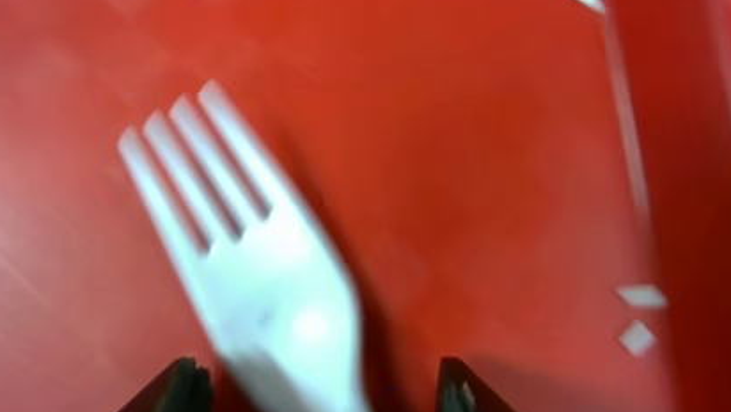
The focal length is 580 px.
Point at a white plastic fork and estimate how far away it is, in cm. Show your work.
Pixel: (270, 292)
Edges: (212, 342), (349, 274)
Size in the image = sqrt((349 - 212)^2 + (342 - 274)^2) = 153 px
Actual size ≈ 2.6 cm
Distance = focal length * actual size / size in the image = 580 * 2.6 / 153 = 9.9 cm
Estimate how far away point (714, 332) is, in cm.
9.2
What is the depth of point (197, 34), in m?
0.11
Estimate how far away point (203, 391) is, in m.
0.09
